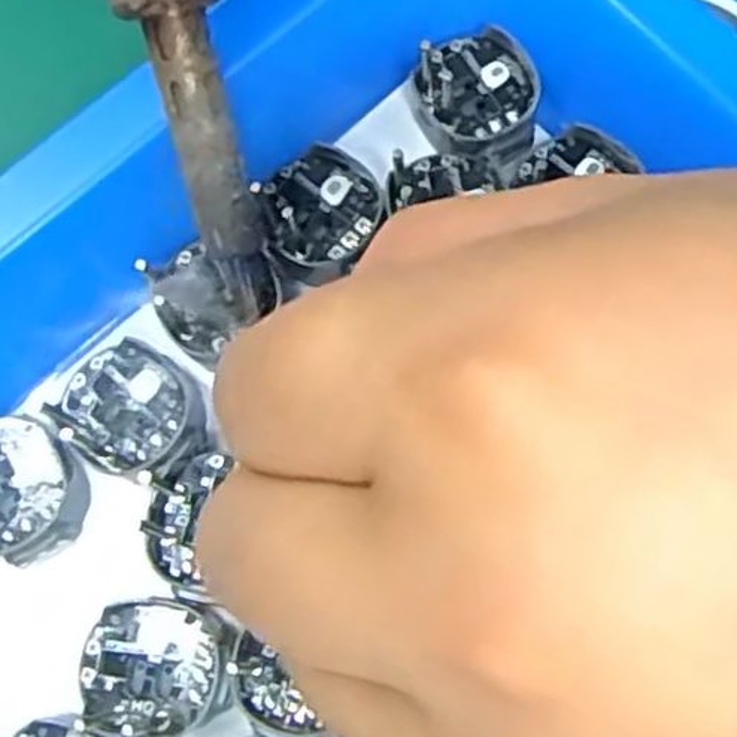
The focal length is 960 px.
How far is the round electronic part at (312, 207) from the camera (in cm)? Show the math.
Edges: (293, 159), (347, 273)
True span ≈ 2.7 cm
Apparent span = √((347 - 293)² + (273 - 159)²) = 126 px
Distance from the camera = focal length × true span / apparent span = 960 × 2.7 / 126 = 20.6 cm
